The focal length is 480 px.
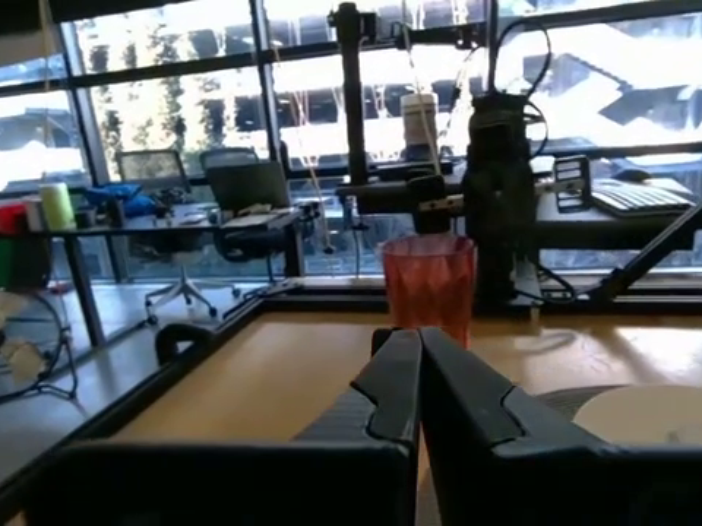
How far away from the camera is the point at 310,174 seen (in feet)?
10.721

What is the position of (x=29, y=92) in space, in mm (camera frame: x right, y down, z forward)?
(-2316, -1231, 3520)

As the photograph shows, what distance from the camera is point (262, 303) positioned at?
0.753 m

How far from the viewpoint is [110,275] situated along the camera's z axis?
3.777 m

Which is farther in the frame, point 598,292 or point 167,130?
point 167,130

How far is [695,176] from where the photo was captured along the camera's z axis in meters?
2.592

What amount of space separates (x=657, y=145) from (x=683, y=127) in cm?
16.0

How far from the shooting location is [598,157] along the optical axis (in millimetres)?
2726

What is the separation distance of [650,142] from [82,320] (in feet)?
11.482

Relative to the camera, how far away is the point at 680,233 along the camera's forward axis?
572 millimetres

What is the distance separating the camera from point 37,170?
366.3cm

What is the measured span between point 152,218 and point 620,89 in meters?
2.640

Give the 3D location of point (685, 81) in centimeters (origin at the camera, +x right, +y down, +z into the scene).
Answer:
(186.3, -101.6, 252.4)

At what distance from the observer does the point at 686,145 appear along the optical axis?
8.484ft

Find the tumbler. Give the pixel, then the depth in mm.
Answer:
(429, 285), 444 mm

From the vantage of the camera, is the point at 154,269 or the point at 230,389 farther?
the point at 154,269

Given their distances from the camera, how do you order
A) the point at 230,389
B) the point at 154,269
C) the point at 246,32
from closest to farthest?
the point at 230,389, the point at 246,32, the point at 154,269

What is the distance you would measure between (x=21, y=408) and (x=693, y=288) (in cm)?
258.4
